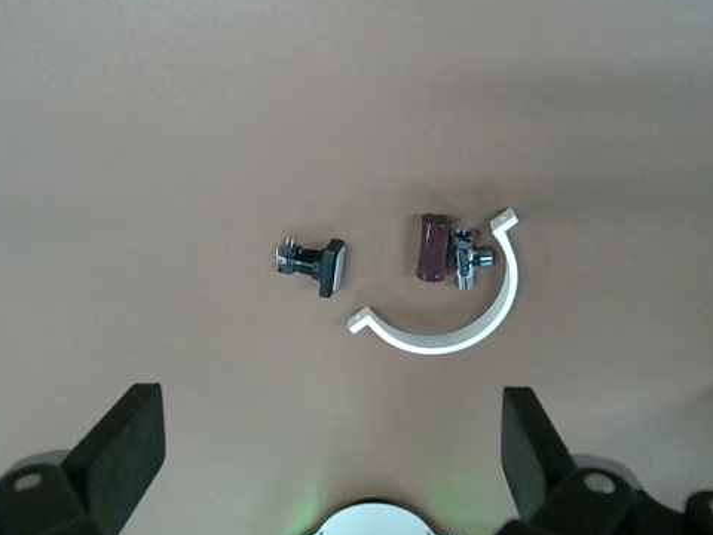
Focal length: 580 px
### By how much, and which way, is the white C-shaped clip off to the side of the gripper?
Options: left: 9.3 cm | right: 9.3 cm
right: 9.3 cm

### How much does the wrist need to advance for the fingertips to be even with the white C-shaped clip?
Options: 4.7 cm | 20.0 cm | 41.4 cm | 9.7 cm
41.4 cm

